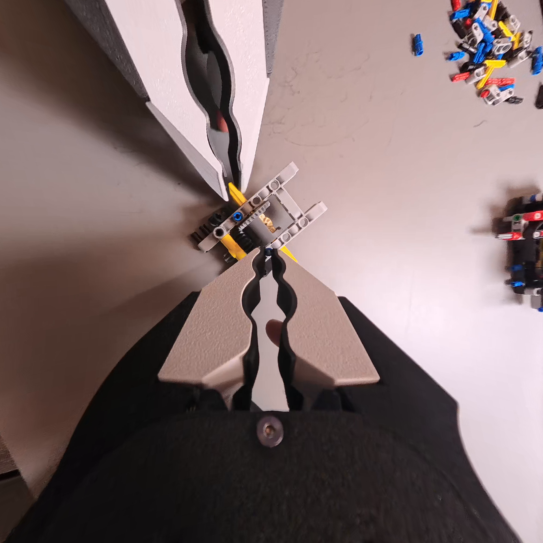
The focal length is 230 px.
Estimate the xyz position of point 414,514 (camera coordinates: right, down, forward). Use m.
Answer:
(0.025, 0.042, 0.039)

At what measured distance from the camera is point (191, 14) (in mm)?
142

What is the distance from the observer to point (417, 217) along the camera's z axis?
20.5 centimetres

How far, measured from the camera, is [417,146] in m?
0.202

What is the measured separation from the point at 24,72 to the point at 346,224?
0.778 feet

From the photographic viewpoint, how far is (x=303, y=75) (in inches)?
7.00

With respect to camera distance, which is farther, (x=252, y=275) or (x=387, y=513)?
(x=252, y=275)

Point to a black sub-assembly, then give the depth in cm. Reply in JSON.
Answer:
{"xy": [523, 252], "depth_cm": 22.1}

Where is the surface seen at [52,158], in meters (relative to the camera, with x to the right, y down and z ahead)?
(-0.141, -0.072, 0.147)

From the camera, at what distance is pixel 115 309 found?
158mm

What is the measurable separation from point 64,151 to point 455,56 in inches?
12.57

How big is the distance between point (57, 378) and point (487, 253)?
37.3 centimetres

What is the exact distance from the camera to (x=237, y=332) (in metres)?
0.078

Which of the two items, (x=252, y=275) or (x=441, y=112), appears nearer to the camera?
(x=252, y=275)

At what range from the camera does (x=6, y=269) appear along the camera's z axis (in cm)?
14.4

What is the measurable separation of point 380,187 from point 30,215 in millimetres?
255

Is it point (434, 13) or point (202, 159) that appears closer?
point (202, 159)

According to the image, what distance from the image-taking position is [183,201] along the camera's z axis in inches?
6.47
